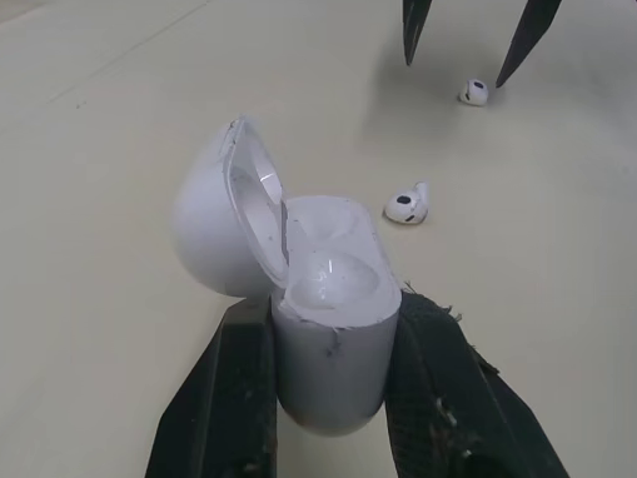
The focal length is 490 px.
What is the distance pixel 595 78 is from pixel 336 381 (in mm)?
347

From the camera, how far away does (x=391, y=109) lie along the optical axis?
1.004 feet

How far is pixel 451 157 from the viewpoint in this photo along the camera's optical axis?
26.6 cm

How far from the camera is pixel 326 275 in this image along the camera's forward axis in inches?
3.16

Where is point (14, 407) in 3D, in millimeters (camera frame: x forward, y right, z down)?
(151, -99, 55)

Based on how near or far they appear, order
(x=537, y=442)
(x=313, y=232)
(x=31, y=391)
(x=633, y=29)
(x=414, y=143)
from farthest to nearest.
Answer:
(x=633, y=29)
(x=414, y=143)
(x=31, y=391)
(x=313, y=232)
(x=537, y=442)

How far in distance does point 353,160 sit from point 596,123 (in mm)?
149

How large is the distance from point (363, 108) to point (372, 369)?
9.95 inches

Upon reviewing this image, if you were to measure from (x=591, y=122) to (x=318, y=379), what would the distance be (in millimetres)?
287

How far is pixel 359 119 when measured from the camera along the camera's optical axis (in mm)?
297

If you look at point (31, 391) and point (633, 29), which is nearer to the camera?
point (31, 391)

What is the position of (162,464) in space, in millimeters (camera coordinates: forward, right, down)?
(58, -19, 28)

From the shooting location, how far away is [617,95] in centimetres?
32.2

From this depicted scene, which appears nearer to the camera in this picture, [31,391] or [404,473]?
[404,473]

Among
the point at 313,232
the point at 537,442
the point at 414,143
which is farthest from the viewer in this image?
the point at 414,143

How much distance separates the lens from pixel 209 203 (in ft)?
0.255

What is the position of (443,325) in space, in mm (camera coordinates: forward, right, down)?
(75, 19, 13)

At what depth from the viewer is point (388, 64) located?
0.353 meters

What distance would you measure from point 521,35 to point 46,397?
28.7 centimetres

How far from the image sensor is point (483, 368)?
2.73 inches

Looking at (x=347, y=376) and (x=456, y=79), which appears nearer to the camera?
(x=347, y=376)

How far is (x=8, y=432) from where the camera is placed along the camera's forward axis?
0.475 ft
